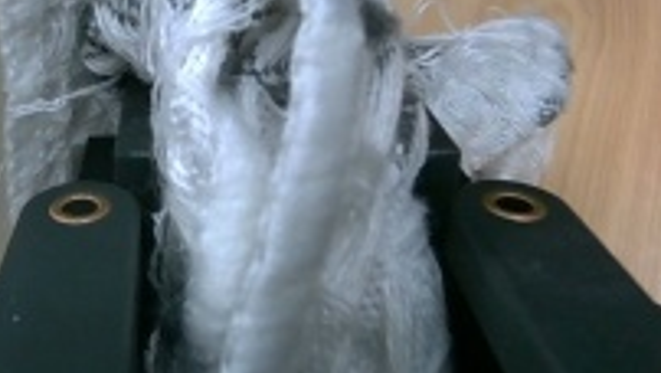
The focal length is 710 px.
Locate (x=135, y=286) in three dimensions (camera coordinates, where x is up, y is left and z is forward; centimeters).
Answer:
(-0.9, 1.8, 6.4)

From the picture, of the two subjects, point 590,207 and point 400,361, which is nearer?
point 400,361

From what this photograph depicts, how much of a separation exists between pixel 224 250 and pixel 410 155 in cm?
2.6

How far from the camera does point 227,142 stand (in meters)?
0.077

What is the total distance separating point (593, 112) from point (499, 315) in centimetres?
15.6

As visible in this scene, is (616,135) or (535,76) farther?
(616,135)

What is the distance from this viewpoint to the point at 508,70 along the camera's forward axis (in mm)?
109

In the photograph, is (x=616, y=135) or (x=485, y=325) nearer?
(x=485, y=325)

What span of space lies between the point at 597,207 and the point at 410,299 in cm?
13.0

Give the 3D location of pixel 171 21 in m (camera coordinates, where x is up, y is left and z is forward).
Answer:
(0.020, 0.019, 0.083)

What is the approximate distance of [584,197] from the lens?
0.196 m

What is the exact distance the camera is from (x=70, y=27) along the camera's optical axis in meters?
0.093

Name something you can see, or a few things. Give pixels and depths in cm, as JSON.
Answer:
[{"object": "frayed cloth", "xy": [250, 53], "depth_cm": 8.1}]

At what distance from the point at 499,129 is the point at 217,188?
0.048 meters

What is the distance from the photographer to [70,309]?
0.060 m

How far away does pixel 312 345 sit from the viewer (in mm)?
73

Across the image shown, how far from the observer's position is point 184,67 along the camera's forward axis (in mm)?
80

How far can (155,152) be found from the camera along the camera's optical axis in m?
0.082
